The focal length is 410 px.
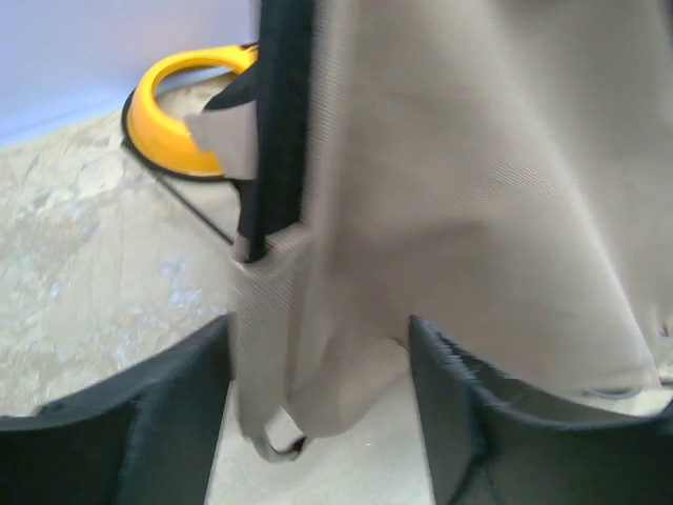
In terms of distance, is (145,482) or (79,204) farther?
(79,204)

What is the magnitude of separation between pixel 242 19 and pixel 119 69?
186 millimetres

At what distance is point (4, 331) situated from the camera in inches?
14.95

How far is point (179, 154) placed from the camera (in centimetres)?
48.2

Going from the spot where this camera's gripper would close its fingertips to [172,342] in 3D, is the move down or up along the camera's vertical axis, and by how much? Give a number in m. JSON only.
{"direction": "down", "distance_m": 0.061}

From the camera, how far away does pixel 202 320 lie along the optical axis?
1.373 ft

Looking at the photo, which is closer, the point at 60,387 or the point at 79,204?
the point at 60,387

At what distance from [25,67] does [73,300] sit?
0.280m

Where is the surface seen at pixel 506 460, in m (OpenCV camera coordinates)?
(0.025, 0.031, 0.062)

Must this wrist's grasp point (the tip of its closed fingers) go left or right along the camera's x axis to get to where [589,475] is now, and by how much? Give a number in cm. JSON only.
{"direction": "right", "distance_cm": 3.7}

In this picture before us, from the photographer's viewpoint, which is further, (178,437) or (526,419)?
(178,437)

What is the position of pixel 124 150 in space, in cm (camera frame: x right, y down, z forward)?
(-27.0, -13.0, 50.2)

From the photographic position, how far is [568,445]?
46 millimetres

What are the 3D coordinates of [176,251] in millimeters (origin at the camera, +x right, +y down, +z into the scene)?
(-184, -4, 450)

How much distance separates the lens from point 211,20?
1.836 ft

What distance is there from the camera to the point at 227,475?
14.02 inches

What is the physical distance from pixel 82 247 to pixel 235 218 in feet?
0.533

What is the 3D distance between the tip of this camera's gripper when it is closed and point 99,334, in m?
0.339

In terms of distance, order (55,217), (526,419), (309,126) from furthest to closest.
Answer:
(55,217)
(309,126)
(526,419)

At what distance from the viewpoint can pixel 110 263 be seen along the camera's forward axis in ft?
1.411

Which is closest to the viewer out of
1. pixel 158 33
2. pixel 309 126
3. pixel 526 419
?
pixel 526 419

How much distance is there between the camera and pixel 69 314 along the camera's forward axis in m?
0.398

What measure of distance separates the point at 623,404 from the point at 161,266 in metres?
0.534

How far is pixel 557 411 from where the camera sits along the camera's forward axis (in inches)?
2.67

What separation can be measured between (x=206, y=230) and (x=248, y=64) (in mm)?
240

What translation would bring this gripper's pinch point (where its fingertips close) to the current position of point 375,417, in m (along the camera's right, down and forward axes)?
(0.040, 0.135, 0.255)

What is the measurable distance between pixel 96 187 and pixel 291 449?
1.193ft
